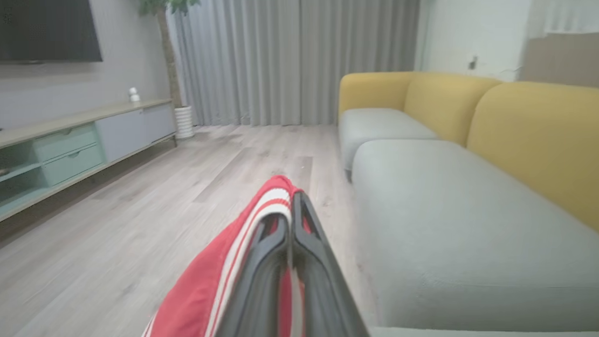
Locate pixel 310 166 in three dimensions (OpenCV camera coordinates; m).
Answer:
(0.088, -0.017, 2.189)

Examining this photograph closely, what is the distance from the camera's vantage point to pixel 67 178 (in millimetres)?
1554

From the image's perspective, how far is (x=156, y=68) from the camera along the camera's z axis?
9.922ft

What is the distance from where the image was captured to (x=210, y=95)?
12.173ft

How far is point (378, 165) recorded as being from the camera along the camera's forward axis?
46.53 inches

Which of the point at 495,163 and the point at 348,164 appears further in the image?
the point at 348,164

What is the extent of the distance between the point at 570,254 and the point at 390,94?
2.283 metres

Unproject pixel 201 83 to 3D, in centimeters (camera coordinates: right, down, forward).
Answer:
(-136.4, -119.3, 366.3)

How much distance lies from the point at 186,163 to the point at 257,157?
633 millimetres

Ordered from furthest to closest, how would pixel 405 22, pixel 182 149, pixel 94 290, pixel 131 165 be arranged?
1. pixel 405 22
2. pixel 182 149
3. pixel 131 165
4. pixel 94 290

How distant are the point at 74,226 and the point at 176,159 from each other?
3.708 ft

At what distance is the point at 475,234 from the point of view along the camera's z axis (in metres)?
0.672

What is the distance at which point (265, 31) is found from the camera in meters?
3.381

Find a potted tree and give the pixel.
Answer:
(169,4)

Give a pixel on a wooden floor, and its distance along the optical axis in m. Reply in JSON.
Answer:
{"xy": [105, 231], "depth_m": 1.334}

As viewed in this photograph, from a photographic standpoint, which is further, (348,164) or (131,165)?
(131,165)

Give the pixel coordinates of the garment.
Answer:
[196, 301]

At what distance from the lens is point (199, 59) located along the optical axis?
3.551 m

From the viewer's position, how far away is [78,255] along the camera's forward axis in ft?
3.783

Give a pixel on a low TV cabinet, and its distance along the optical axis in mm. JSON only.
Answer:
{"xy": [51, 150], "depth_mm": 1444}

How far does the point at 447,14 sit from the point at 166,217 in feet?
9.415
